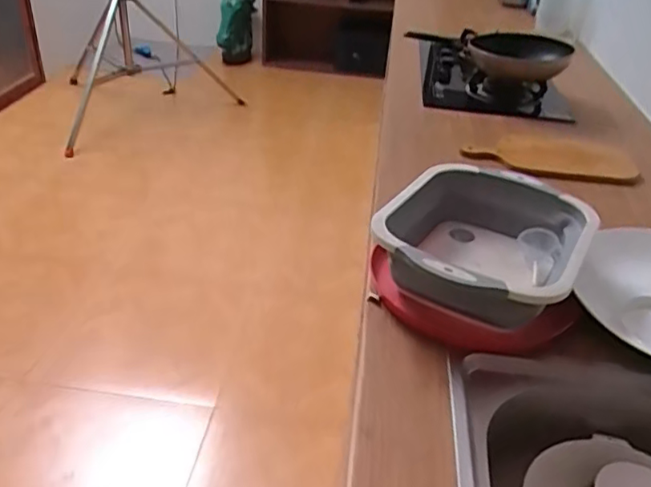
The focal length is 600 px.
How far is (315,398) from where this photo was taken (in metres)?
1.77

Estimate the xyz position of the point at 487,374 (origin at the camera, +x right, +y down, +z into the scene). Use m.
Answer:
(0.218, 0.177, 0.809)

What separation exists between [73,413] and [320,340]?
762mm

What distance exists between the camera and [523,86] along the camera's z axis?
166.6 cm

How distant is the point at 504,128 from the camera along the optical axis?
59.26 inches

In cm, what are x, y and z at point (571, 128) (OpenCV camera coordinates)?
(65.4, -30.6, 159.7)

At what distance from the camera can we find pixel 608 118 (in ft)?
5.33

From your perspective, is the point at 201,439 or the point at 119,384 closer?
the point at 201,439

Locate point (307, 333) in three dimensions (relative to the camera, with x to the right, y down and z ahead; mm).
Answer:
(-59, 294, 1957)

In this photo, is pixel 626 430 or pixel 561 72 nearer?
pixel 626 430

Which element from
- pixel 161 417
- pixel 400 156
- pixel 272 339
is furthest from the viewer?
pixel 272 339

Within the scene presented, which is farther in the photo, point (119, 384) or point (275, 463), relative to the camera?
point (119, 384)

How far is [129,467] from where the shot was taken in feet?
5.36

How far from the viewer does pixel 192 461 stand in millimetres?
1651

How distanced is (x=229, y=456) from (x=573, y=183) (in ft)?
3.74

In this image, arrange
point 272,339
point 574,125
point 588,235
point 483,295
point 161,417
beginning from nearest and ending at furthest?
point 483,295, point 588,235, point 574,125, point 161,417, point 272,339

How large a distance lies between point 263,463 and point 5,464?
0.70 meters

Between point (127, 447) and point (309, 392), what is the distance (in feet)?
1.75

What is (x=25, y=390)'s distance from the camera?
1.78 m

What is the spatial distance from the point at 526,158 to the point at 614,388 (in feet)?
2.35

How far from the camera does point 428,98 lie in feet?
5.47

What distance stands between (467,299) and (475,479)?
0.745 ft

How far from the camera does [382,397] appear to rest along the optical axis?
2.475ft
